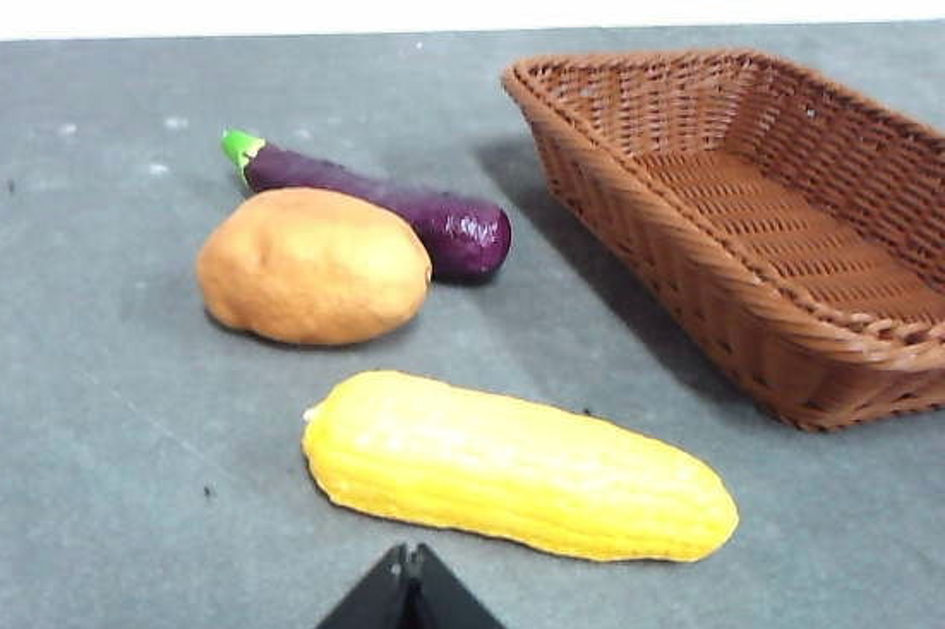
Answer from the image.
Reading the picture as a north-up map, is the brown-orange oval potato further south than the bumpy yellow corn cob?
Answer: No
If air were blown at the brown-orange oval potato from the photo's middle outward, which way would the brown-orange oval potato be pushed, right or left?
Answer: Left
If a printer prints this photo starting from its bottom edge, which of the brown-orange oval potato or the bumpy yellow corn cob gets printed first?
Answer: The bumpy yellow corn cob
